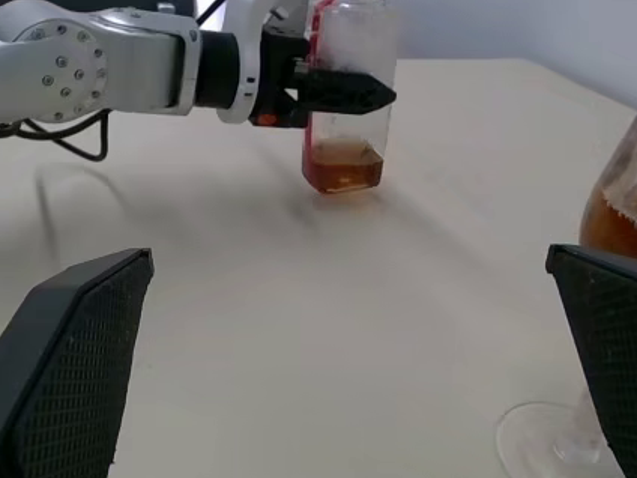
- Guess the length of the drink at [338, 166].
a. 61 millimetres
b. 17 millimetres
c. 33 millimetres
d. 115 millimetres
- a.
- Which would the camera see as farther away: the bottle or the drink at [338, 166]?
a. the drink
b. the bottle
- a.
